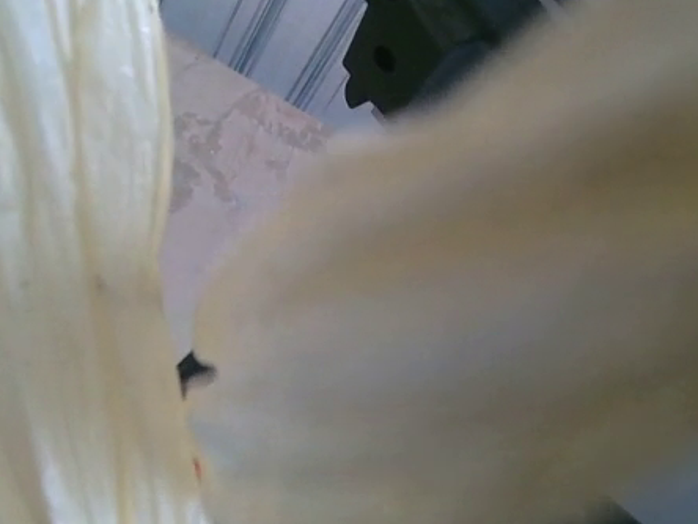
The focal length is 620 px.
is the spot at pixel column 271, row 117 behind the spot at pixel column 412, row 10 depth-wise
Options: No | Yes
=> Yes
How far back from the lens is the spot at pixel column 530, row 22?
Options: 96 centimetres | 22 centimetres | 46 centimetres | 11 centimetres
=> 11 centimetres
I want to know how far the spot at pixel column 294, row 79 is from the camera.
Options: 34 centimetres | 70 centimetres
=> 70 centimetres
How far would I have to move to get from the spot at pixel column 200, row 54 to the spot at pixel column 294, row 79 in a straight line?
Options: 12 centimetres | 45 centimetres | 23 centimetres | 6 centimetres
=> 12 centimetres
